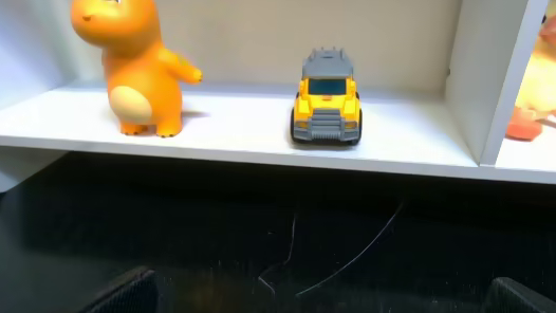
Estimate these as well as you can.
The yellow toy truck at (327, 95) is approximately 52 mm in width.
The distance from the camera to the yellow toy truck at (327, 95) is 286 mm.
